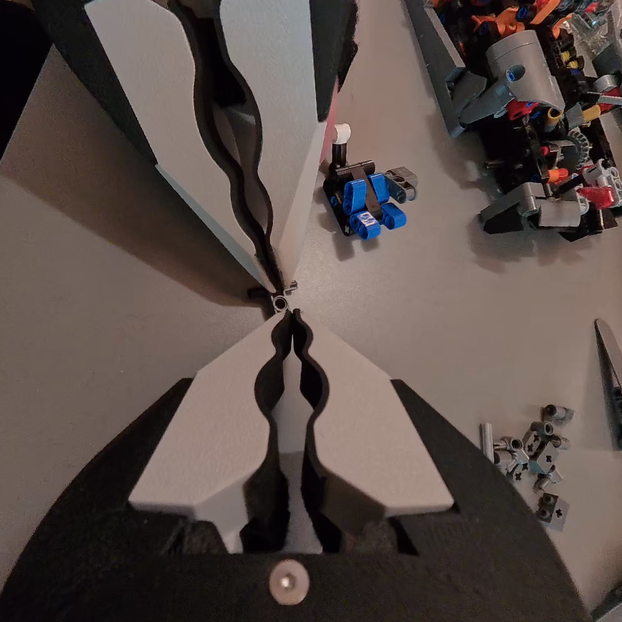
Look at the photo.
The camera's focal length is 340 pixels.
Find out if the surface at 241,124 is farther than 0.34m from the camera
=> No.
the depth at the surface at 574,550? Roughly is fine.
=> It's about 0.19m away.
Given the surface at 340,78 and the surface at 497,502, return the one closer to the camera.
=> I'd say the surface at 497,502.
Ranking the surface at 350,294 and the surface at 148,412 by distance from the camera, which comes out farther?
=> I think the surface at 350,294.
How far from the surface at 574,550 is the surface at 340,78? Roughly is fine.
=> Close to 0.29m.
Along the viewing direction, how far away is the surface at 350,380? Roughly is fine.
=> 0.09m.
